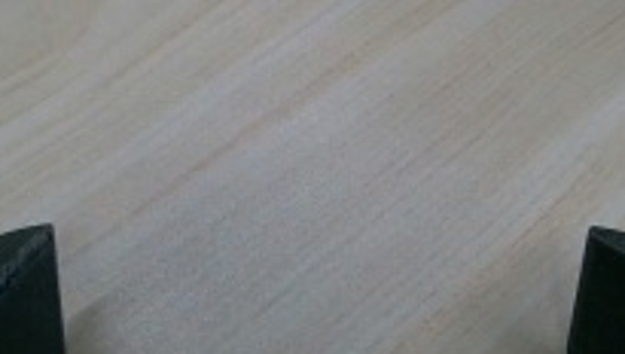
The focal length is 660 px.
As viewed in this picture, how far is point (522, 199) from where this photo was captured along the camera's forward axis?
0.401 ft

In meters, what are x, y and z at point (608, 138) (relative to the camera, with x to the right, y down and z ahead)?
(0.056, -0.007, 0.131)

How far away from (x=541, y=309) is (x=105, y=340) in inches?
2.82

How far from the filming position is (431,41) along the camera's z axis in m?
0.14

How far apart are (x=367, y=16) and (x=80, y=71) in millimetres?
60

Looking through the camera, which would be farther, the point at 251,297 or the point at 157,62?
the point at 157,62

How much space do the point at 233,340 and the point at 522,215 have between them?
0.06 m

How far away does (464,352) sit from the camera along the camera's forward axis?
10.7cm

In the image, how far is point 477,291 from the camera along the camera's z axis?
0.11m

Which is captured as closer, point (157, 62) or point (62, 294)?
point (62, 294)

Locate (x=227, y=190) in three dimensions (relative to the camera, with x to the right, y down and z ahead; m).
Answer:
(-0.016, 0.003, 0.119)

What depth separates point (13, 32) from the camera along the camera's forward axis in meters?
0.14

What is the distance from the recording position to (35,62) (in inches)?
5.17

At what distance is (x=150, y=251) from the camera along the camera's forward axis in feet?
0.37

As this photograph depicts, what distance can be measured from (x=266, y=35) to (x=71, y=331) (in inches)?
2.80

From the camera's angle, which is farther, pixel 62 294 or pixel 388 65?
pixel 388 65

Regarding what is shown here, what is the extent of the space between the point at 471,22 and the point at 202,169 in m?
0.07

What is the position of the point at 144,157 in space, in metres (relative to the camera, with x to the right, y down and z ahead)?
(-0.031, -0.004, 0.122)

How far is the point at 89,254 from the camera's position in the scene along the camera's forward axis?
0.363ft

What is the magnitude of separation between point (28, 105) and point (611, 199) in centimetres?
11.0

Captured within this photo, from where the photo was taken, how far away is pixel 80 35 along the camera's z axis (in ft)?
0.45
